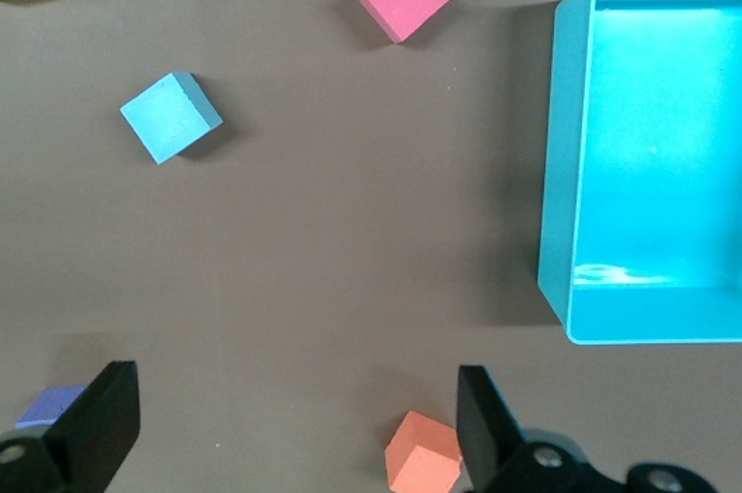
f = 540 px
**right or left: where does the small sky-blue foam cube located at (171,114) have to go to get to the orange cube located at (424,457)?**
right

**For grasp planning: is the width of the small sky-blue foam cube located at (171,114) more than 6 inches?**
no

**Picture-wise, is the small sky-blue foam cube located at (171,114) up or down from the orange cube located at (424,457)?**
up

